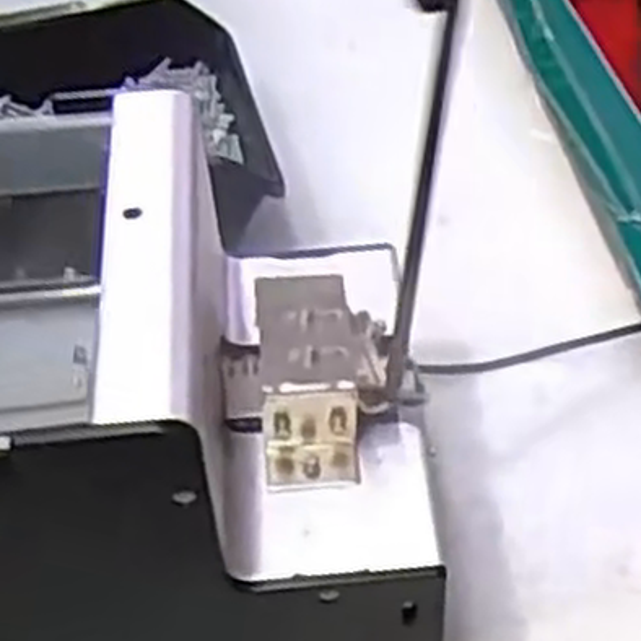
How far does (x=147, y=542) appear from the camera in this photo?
30.3 cm

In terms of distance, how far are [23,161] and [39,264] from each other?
50 millimetres

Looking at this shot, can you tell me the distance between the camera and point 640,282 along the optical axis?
0.508m

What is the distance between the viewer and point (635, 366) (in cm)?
46.1

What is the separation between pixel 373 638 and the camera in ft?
1.121

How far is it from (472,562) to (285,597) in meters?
0.098

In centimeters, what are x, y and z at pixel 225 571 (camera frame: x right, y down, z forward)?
(-2.3, 6.2, 31.5)

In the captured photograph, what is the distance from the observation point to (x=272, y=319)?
352 mm

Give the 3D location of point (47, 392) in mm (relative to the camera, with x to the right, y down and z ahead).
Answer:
(-69, 19, 327)

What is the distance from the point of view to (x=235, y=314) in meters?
0.389

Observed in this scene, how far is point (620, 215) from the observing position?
21.06 inches

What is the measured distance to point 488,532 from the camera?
0.412 metres

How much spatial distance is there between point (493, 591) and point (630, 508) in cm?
5.8

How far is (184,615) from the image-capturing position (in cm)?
33.1

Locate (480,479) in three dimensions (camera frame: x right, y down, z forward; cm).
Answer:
(5.4, 5.4, 42.6)
